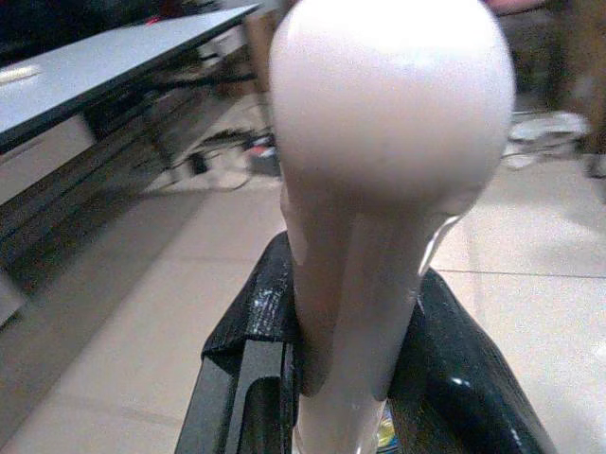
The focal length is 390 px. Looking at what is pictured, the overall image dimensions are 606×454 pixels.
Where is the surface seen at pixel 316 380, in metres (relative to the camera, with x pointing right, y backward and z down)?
(0.002, -0.071, 0.028)

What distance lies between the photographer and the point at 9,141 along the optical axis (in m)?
0.53

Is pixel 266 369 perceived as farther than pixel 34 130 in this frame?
No

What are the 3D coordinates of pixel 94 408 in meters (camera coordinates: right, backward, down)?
(-0.483, -0.867, 0.409)

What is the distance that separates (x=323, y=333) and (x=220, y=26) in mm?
1043

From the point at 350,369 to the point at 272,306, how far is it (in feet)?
0.06

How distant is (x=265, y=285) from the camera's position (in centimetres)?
6.6

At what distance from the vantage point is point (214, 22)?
3.298ft

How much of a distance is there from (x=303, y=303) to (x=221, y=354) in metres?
0.01

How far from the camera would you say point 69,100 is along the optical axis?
599 millimetres

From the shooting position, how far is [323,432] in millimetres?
84

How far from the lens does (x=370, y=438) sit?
0.09 m

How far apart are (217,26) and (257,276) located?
3.359ft

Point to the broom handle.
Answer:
(379, 189)

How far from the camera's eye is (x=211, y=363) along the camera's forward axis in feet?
0.20

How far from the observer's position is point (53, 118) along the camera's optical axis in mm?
576

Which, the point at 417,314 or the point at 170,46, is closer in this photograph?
the point at 417,314
